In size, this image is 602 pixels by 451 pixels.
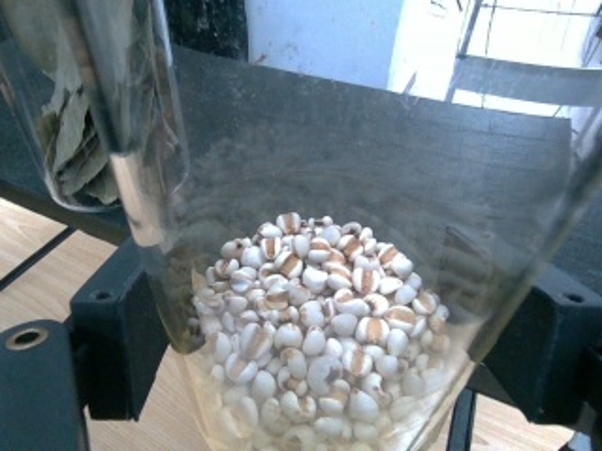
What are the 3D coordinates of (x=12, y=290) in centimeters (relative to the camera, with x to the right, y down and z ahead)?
(-30.6, 6.9, 41.4)

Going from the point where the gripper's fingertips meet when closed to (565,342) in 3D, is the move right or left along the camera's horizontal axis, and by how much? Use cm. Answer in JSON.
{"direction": "right", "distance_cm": 4.3}

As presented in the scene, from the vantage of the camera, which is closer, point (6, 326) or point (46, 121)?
point (46, 121)

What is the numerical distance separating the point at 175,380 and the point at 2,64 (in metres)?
0.281

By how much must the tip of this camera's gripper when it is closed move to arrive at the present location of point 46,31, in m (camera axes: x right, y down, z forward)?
(-0.098, -0.079, 0.034)

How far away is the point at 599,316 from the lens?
0.233 ft

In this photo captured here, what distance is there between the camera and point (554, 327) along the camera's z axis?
7.2 centimetres

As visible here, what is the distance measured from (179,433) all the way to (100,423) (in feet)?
0.216

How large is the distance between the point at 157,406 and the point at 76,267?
0.198m

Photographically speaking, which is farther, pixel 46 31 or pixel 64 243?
pixel 64 243

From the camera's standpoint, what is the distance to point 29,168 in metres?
0.212

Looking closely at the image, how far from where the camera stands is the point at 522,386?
80 millimetres

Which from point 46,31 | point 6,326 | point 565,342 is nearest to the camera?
point 565,342

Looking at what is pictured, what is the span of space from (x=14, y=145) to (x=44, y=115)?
0.091 m

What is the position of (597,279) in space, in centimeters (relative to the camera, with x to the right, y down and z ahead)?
(11.6, 2.1, 16.7)

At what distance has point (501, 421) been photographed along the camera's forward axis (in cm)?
34.1

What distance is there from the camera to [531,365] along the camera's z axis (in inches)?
3.04

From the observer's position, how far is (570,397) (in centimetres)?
7.5

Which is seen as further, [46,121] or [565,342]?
[46,121]

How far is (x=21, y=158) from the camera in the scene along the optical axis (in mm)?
218

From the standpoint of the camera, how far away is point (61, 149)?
169 millimetres

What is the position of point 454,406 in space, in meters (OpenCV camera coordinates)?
(0.126, 0.150, 0.343)

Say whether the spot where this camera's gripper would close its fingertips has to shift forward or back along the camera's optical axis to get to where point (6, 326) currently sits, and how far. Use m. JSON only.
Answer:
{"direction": "forward", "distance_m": 0.269}

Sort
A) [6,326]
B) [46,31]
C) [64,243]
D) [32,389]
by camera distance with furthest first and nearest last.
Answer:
[64,243] → [6,326] → [46,31] → [32,389]

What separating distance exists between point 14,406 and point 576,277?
18.7 cm

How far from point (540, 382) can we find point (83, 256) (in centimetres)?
47.8

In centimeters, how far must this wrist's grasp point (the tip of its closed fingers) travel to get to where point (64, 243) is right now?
45.3
